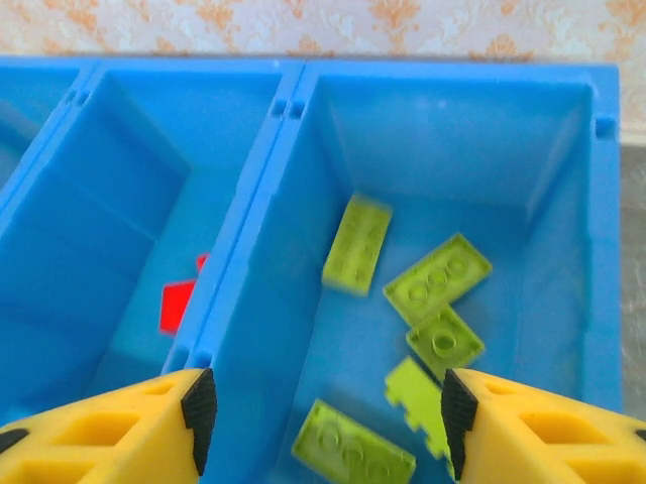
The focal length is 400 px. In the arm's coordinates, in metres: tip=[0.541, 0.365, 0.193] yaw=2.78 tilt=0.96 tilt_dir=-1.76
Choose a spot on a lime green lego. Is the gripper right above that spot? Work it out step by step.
Lime green lego: pixel (348, 269)
Going straight down, the gripper lands at: (393, 420)
Offset right in the picture ≈ -0.020 m
Offset up in the picture ≈ 0.091 m
Picture right, in the arm's axes = (cos(yaw), sin(yaw)) = (cos(2.78), sin(2.78)) = (-0.935, 0.354)
Picture up, in the arm's axes = (-sin(yaw), cos(yaw)) = (-0.354, -0.935)
Move = offset right * picture right + offset up * picture up = -0.020 * (-0.935, 0.354) + 0.091 * (-0.354, -0.935) = (-0.014, -0.092) m
New position = tip + move = (0.541, 0.365) + (-0.014, -0.092) = (0.527, 0.273) m
Distance to move = sqrt((-0.014)^2 + (-0.092)^2) = 0.093 m
Lined up (within 0.02 m)? 0.093 >= 0.02, so no
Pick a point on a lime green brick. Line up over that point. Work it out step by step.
Lime green brick: pixel (454, 267)
Going straight down, the gripper lands at: (393, 420)
Offset right in the picture ≈ 0.048 m
Offset up in the picture ≈ 0.089 m
Picture right, in the arm's axes = (cos(yaw), sin(yaw)) = (cos(2.78), sin(2.78)) = (-0.935, 0.354)
Picture up, in the arm's axes = (-sin(yaw), cos(yaw)) = (-0.354, -0.935)
Move = offset right * picture right + offset up * picture up = 0.048 * (-0.935, 0.354) + 0.089 * (-0.354, -0.935) = (-0.076, -0.066) m
New position = tip + move = (0.541, 0.365) + (-0.076, -0.066) = (0.465, 0.299) m
Distance to move = sqrt((-0.076)^2 + (-0.066)^2) = 0.101 m
Lined up before the move (within 0.02 m)? 0.101 >= 0.02, so no
